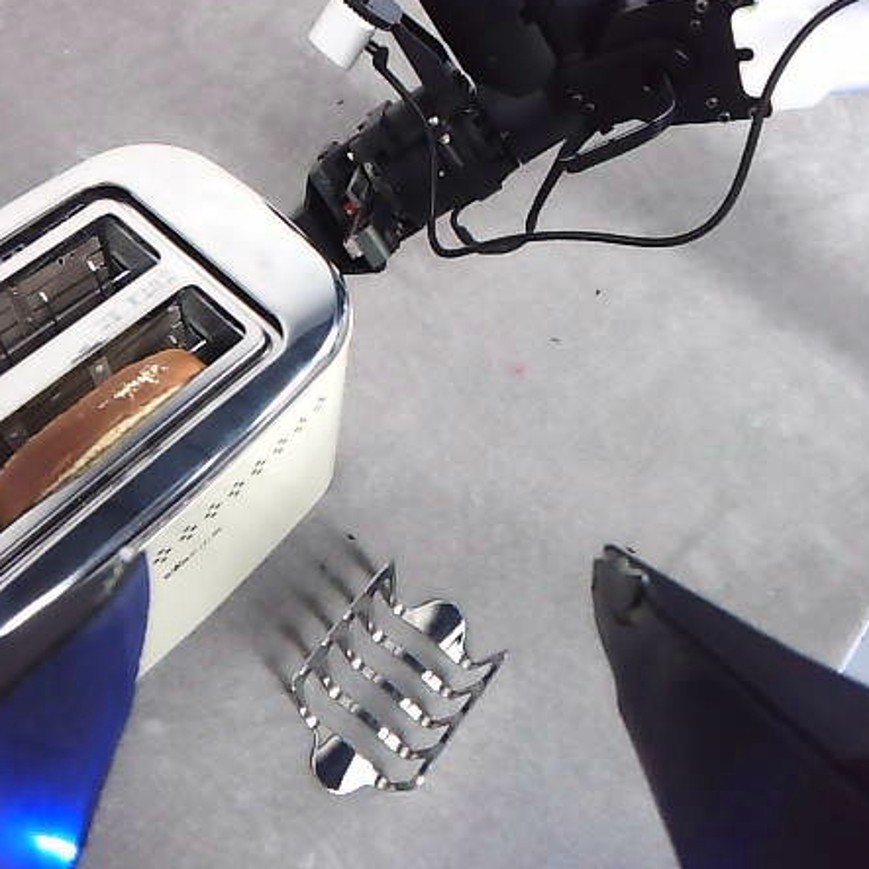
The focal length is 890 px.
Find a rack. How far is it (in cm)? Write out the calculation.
Location: (387, 683)
Endpoints: (320, 781), (444, 600)
Size in the image = √((444 - 320)² + (781 - 600)²) = 219 px
Actual size ≈ 11.6 cm
Depth = focal length · actual size / size in the image = 890 · 11.6 / 219 = 47.1 cm
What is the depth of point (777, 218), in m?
0.658
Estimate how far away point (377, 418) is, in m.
0.559
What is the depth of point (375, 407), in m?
0.563
